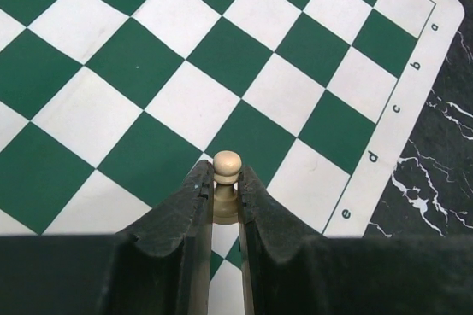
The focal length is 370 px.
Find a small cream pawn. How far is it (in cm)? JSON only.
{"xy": [226, 162], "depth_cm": 13.9}
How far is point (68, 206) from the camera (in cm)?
16.5
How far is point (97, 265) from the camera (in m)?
0.032
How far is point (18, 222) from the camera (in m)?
0.159
